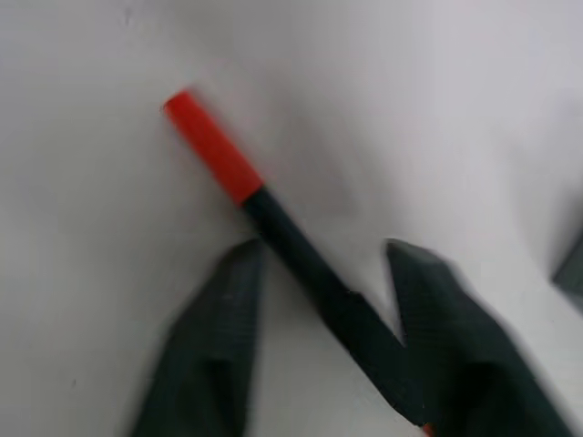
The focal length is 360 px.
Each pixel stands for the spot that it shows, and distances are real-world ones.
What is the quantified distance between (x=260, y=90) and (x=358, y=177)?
37mm

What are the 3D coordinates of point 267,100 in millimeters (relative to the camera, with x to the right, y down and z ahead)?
(-7, -33, 100)

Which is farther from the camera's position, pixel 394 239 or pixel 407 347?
pixel 394 239

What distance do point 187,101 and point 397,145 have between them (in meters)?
0.06

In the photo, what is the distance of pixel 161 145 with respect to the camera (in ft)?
0.30

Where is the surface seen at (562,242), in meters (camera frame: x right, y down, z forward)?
(0.099, 0.009, 0.130)

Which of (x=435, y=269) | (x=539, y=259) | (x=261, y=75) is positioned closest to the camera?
(x=435, y=269)

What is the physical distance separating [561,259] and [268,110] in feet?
0.39

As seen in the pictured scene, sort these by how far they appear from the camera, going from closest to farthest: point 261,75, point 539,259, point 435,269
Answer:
1. point 435,269
2. point 261,75
3. point 539,259

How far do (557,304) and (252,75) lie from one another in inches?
5.16

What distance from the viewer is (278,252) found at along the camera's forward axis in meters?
0.10

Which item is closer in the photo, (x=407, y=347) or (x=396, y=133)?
(x=407, y=347)

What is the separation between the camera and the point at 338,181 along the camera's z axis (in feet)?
0.34

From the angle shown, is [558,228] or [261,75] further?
[558,228]

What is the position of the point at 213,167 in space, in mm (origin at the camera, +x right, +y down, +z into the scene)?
(-20, -14, 93)

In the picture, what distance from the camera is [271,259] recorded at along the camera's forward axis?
0.347 ft

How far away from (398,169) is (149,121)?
7.2 cm

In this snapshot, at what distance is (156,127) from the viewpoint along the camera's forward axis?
93mm

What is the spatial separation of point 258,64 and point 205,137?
0.03 meters

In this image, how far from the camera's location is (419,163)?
0.11m

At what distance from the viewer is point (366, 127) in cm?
10.8

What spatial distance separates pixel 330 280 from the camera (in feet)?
0.34

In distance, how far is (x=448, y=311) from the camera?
0.229ft
